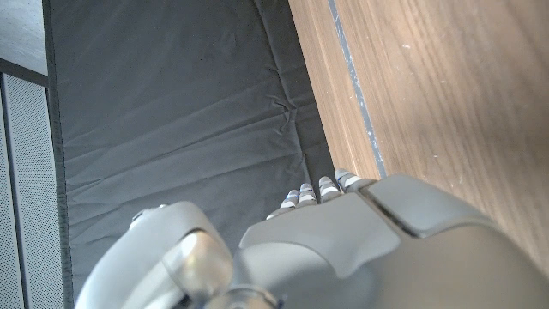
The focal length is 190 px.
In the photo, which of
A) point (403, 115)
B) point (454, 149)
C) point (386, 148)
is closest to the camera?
point (454, 149)

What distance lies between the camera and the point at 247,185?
0.519 metres

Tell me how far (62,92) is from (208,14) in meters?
0.542

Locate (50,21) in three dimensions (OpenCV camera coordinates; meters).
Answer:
(-0.774, -0.447, 0.672)

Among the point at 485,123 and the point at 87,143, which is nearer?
the point at 485,123

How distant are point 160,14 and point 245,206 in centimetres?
62.6

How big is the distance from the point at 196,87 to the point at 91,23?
1.485ft

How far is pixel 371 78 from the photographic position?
0.211m

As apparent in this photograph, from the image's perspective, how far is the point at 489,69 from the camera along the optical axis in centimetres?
9.5

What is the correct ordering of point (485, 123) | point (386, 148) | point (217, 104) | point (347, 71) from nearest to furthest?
1. point (485, 123)
2. point (386, 148)
3. point (347, 71)
4. point (217, 104)

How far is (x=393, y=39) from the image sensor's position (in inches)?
6.24

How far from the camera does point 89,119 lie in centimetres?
60.6

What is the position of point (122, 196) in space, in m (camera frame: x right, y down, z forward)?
(-0.435, 0.098, 0.560)

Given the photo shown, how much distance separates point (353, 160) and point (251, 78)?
36.3cm

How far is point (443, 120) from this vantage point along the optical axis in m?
0.130

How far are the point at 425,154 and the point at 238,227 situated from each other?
0.447 m

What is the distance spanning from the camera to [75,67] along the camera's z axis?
2.089 ft

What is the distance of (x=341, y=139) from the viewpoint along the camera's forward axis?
0.382 meters

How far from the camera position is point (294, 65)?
53.8 centimetres

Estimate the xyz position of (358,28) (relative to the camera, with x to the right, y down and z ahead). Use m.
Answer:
(0.097, -0.133, 0.211)

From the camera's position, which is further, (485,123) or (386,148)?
(386,148)

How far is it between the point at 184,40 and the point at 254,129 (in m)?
0.348

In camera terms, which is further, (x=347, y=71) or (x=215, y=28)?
(x=215, y=28)
